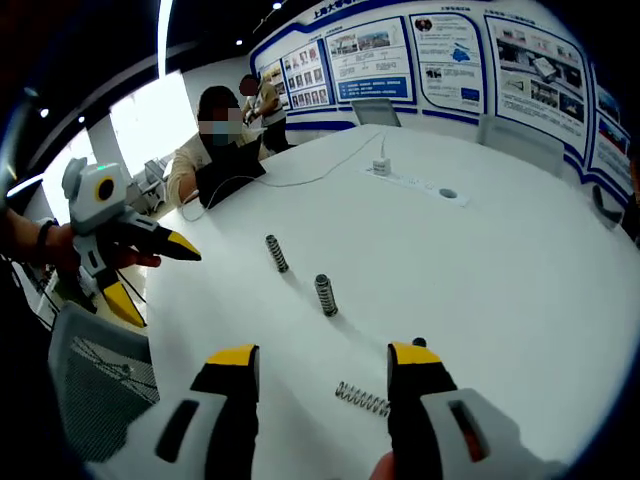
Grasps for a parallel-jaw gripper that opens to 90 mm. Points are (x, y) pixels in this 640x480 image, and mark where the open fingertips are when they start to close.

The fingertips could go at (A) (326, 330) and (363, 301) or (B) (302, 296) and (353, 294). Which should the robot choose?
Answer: B

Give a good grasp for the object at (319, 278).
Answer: [[304, 312], [347, 284]]

